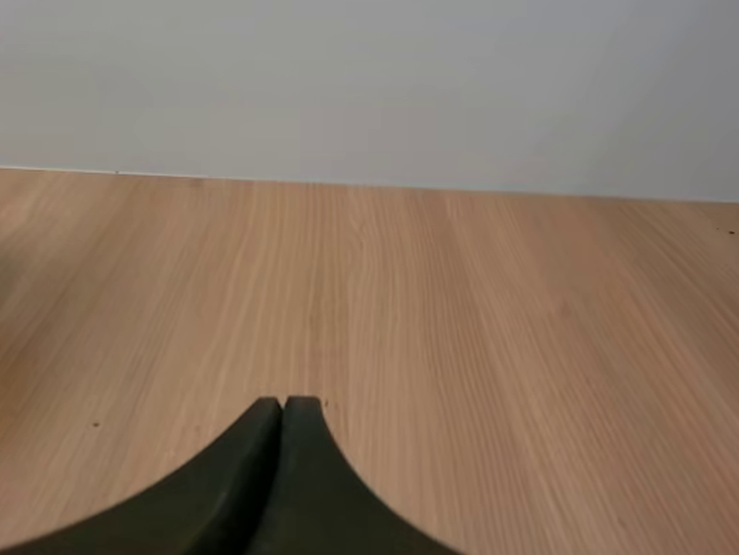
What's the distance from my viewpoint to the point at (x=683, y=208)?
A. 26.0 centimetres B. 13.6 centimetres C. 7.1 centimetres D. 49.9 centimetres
D
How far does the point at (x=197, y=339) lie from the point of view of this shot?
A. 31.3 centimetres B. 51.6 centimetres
A
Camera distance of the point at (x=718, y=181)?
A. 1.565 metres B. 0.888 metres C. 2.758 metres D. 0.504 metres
D
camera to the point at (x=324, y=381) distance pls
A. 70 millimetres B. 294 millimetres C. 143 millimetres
B
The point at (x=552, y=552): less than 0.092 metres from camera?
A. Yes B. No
B
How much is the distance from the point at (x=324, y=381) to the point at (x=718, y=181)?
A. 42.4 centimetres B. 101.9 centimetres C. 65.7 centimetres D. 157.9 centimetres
A
